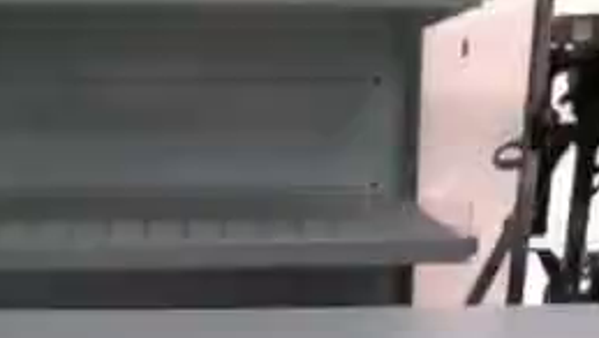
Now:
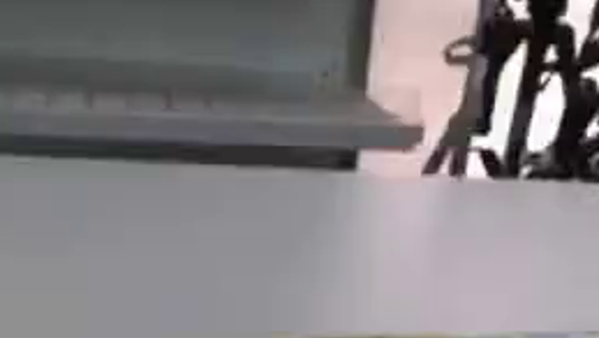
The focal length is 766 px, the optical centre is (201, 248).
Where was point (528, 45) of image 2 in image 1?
[577, 147]
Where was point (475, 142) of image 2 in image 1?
[532, 243]
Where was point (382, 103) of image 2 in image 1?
[434, 214]
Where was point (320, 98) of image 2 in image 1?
[371, 210]
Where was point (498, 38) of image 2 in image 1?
[546, 143]
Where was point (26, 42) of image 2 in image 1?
[84, 173]
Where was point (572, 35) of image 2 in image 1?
out of view
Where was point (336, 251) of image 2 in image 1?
out of view
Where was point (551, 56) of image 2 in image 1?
out of view
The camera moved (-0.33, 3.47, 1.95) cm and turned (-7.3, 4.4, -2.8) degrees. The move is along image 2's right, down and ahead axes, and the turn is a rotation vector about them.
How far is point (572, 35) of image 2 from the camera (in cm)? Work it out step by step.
In image 1: out of view, so can't triangulate
Depth by eye ≈ 121.2 cm
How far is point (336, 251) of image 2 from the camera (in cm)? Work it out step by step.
In image 1: out of view, so can't triangulate
Depth by eye ≈ 44.8 cm
